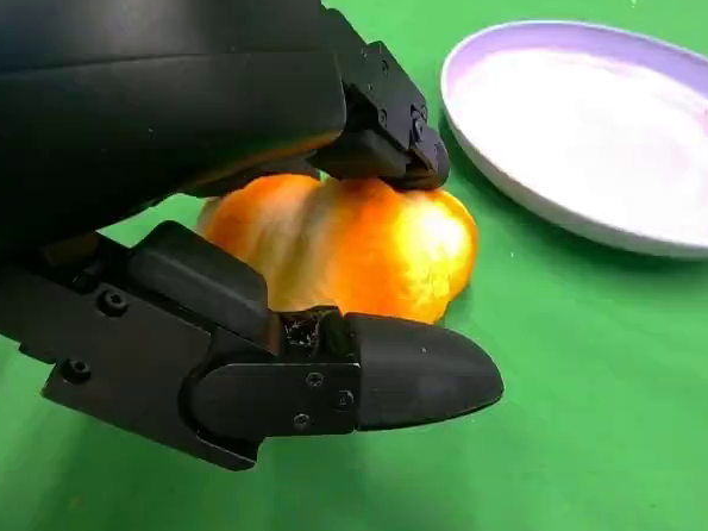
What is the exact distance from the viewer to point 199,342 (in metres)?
0.08

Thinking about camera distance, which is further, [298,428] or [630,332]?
[630,332]

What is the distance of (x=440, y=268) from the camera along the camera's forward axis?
0.15 metres

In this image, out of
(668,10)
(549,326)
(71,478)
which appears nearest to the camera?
(71,478)

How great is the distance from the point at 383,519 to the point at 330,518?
16 mm

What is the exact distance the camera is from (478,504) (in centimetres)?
14.1

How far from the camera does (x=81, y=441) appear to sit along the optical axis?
14.3 cm

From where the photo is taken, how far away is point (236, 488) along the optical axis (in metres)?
0.14

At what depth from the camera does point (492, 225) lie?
21.2 centimetres

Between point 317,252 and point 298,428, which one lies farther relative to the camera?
point 317,252

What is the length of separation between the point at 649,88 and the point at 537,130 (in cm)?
9.8

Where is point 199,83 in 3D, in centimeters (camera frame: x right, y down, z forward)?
(-2.1, -2.5, 6.4)

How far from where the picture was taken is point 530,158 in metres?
0.24

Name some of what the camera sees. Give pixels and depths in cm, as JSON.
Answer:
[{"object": "plate", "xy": [527, 192], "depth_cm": 19.8}, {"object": "orange loaf", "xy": [349, 245], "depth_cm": 14.2}]

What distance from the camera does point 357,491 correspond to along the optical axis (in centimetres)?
14.0

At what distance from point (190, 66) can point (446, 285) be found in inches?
4.28

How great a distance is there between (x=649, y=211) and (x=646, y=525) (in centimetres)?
14.3

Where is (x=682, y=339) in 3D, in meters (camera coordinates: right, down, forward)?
(0.130, 0.030, 0.183)
